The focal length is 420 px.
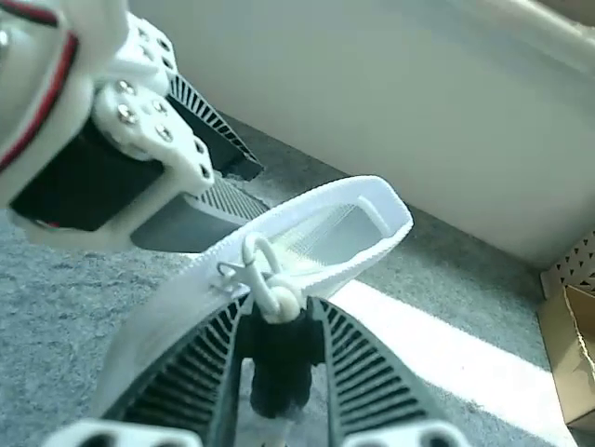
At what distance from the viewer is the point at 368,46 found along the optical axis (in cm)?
47.0

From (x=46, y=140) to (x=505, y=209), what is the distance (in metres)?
0.55

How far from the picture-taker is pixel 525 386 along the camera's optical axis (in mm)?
420

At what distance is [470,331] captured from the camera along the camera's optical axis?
44.9 cm

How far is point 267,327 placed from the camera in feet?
0.37

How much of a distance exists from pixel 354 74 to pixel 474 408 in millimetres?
372

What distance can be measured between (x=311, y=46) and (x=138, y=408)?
477mm

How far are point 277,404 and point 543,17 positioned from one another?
0.44m

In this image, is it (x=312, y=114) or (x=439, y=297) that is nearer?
(x=439, y=297)

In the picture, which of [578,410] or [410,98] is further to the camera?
[410,98]

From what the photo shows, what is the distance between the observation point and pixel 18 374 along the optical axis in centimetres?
27.1

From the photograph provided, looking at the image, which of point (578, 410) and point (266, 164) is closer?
point (578, 410)

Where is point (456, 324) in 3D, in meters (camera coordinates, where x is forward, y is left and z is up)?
(0.447, -0.159, -0.107)

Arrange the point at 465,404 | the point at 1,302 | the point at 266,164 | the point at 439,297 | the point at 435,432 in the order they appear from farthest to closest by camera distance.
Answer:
the point at 266,164 → the point at 439,297 → the point at 465,404 → the point at 1,302 → the point at 435,432

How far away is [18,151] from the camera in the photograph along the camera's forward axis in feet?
0.30

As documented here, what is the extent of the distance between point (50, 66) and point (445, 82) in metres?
0.45

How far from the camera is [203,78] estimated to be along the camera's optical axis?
55.4 cm

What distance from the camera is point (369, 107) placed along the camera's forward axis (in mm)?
513

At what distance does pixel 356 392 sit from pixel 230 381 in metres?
0.03

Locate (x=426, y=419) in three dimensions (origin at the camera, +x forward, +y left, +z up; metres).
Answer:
(0.078, -0.022, -0.036)

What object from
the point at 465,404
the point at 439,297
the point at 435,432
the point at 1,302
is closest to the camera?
the point at 435,432

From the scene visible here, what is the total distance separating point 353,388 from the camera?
0.09 meters

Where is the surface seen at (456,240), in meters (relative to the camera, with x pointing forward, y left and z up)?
(0.561, -0.199, -0.022)
